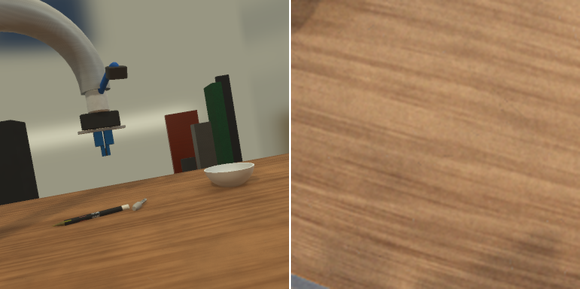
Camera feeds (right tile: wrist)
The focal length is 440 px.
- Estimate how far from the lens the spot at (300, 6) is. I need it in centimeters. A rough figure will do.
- 27 centimeters.
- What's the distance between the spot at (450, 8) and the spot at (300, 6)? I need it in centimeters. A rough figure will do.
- 10 centimeters.
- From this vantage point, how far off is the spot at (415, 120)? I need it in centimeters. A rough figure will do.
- 27 centimeters.
